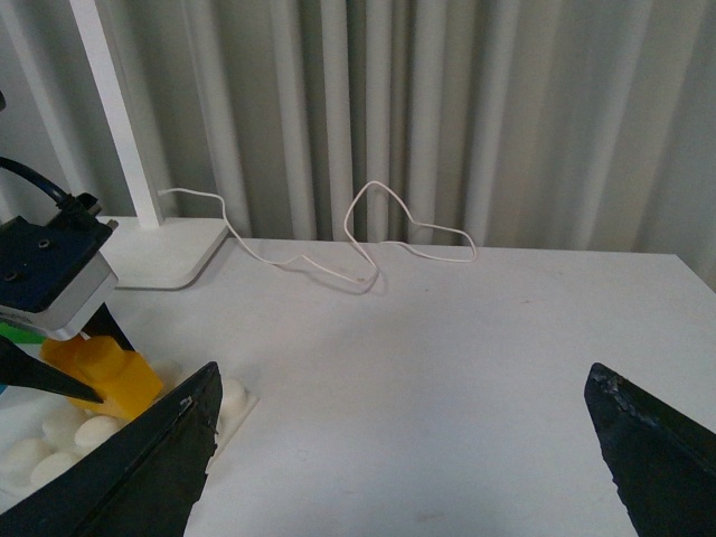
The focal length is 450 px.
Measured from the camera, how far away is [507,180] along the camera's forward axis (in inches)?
23.16

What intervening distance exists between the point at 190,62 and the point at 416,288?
1.317 feet

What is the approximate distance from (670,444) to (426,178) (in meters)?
0.512

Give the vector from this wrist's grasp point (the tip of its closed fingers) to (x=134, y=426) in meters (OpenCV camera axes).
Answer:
(-0.046, 0.004, -0.024)

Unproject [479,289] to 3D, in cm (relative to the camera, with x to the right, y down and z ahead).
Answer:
(13.5, 1.7, 49.8)

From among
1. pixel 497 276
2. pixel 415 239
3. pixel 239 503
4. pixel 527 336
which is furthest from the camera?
pixel 415 239

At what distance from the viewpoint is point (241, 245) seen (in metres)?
0.592

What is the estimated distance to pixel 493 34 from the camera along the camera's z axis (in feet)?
1.575

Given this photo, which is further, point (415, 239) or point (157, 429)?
point (415, 239)

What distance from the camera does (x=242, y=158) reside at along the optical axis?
60.6cm

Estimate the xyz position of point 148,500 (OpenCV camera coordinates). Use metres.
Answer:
(-0.034, 0.037, 0.072)

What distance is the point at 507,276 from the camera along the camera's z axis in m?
0.519

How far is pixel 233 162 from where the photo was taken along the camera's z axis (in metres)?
0.593

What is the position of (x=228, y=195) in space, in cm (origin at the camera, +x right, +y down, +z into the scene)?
(-17.9, -10.9, 61.5)

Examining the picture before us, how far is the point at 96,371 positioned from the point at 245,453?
0.114 m

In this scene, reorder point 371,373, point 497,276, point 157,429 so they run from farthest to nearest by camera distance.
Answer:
point 497,276 → point 371,373 → point 157,429

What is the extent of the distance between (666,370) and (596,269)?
0.175m

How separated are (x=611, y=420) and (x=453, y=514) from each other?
22.4 cm

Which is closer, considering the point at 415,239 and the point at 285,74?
the point at 285,74

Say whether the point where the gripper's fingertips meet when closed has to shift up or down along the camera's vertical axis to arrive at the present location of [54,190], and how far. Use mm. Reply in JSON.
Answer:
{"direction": "up", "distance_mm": 70}

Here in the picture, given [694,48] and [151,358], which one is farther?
[694,48]

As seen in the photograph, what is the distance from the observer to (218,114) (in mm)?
561

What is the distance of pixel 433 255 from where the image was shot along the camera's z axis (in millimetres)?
566

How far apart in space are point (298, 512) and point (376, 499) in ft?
0.166

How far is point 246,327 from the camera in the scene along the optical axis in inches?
17.45

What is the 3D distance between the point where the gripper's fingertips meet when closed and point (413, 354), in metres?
0.313

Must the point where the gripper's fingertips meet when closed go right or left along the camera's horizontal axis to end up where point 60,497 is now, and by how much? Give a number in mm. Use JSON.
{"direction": "left", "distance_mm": 49}
